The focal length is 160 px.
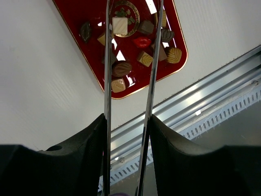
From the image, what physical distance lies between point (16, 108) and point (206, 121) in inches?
15.49

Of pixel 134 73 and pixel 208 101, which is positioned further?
pixel 208 101

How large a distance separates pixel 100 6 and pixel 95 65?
93mm

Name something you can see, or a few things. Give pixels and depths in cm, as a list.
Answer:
- chocolate [122, 69]: 27.2 cm
- red tray [67, 12]: 24.4 cm

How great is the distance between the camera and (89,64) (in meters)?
0.260

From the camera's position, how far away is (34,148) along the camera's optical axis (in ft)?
1.042

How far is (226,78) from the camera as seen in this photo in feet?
1.124

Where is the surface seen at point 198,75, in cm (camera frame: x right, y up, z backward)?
(13.8, 4.7, -32.7)

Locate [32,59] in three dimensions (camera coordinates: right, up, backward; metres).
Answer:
(-0.161, 0.064, -0.260)

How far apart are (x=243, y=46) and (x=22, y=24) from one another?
0.403 m

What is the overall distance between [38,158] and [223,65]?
37.1cm

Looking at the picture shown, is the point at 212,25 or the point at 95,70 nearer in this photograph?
the point at 95,70

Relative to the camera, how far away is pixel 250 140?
16.56 inches

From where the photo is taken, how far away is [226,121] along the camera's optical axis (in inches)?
15.12

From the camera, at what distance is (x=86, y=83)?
0.290 metres

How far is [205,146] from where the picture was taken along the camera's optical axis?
15.74 inches

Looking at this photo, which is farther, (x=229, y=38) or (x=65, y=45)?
(x=229, y=38)

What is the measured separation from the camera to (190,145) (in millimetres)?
79
